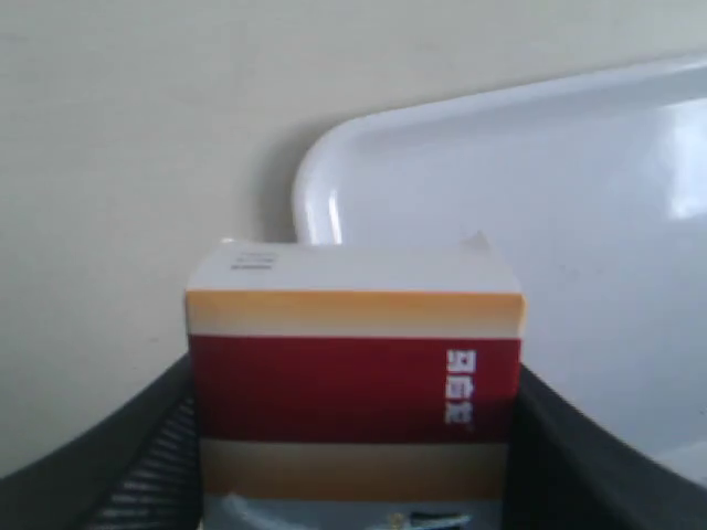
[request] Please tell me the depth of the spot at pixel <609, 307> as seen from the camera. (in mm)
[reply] Somewhere near 239 mm.
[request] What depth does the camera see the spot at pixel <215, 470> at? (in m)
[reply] Depth: 0.096 m.
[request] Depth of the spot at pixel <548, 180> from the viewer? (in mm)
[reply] About 228 mm.
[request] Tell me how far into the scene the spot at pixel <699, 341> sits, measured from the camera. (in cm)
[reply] Maybe 24.9 cm.
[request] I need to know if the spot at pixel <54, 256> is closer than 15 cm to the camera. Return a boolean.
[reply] false
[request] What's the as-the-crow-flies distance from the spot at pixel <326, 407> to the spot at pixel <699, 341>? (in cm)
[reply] About 22.6 cm apart.
